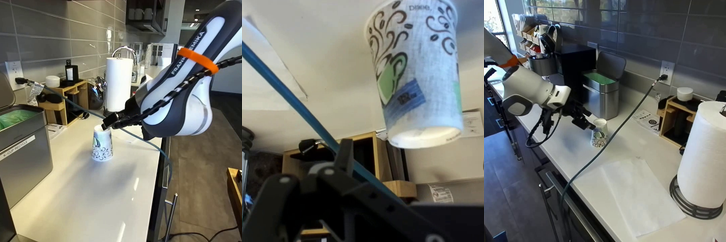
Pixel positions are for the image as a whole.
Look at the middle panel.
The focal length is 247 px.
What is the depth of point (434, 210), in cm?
9.3
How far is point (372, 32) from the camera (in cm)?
23.6
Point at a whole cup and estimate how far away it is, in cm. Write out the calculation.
Location: (417, 73)
Opposite edges: (375, 75), (458, 71)
Size in the image = √((458 - 375)² + (75 - 71)²) = 83 px
Actual size ≈ 7.3 cm
Distance = focal length × actual size / size in the image = 247 × 7.3 / 83 = 21.7 cm
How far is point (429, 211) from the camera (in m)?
0.092
